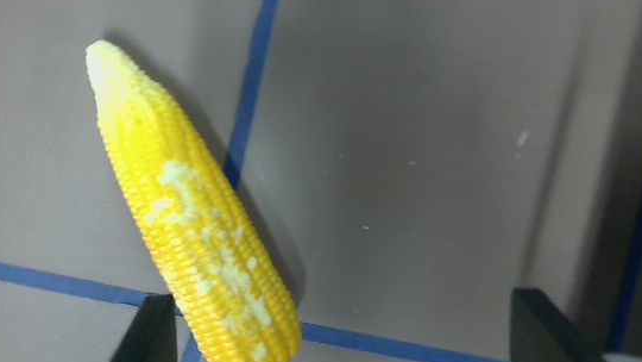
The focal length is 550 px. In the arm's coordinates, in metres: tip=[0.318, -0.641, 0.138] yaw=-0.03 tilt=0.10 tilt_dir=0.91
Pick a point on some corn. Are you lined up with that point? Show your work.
Corn: pixel (203, 243)
Where the gripper would land: (305, 199)
Error right in the picture ≈ -0.051 m
Error up in the picture ≈ -0.010 m
Picture right, in the arm's axes = (cos(yaw), sin(yaw)) = (cos(-0.03), sin(-0.03)) = (1.000, -0.030)
Picture up, in the arm's axes = (-sin(yaw), cos(yaw)) = (0.030, 1.000)
Move = error right × picture right + error up × picture up = -0.051 × (1.000, -0.030) + (-0.010) × (0.030, 1.000) = (-0.051, -0.008) m
Target = tip + move = (0.318, -0.641) + (-0.051, -0.008) = (0.267, -0.649) m
Distance to move = √((-0.051)² + (-0.008)²) = 0.052 m
Lined up (within 0.02 m)? 0.052 ≥ 0.02, so no
